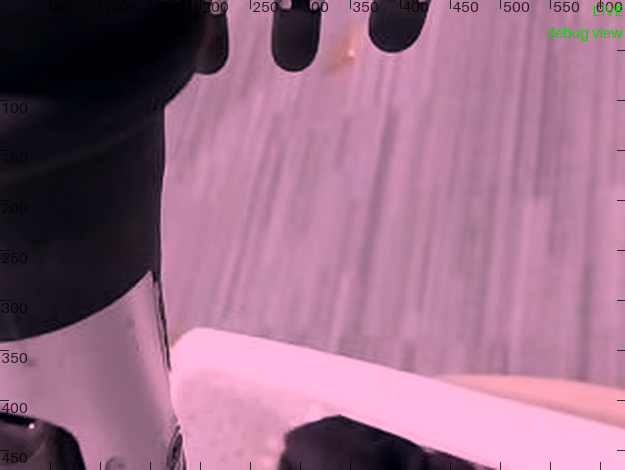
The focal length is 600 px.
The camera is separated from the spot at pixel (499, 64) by 922 millimeters.
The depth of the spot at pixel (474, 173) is 888 millimeters.
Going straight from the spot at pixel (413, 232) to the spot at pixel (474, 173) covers 127 millimeters.
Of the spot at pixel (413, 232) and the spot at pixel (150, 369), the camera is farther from the spot at pixel (413, 232).
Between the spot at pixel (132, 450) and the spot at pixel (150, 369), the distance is 11 millimeters.
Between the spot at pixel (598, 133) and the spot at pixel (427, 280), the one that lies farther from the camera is the spot at pixel (427, 280).
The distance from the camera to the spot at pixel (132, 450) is 73 millimeters.
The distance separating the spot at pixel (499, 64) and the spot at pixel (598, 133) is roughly 215 millimeters.
